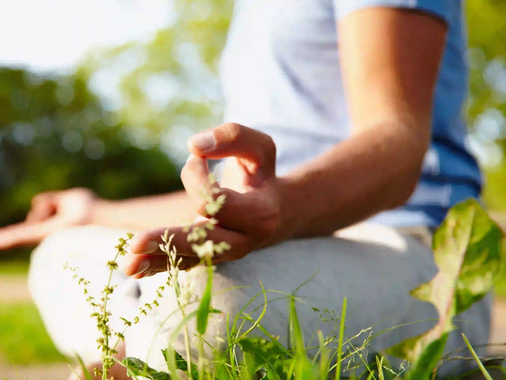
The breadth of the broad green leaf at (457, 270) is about 5.2 centimetres.
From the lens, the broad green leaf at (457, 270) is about 69.3 centimetres away.
